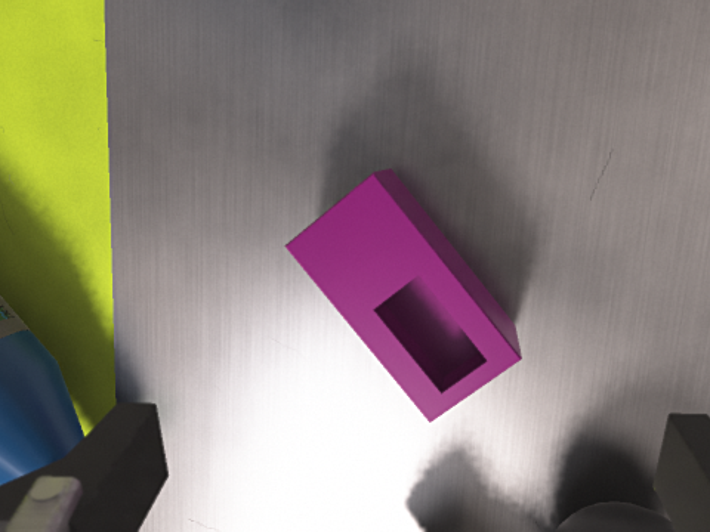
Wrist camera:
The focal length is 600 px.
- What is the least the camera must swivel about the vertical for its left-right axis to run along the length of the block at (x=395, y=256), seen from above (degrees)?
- About 50°
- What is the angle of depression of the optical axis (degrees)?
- About 74°
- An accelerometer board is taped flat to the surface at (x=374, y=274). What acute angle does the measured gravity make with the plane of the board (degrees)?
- About 90°
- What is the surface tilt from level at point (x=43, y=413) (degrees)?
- About 74°
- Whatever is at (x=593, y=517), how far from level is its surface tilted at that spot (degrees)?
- About 84°
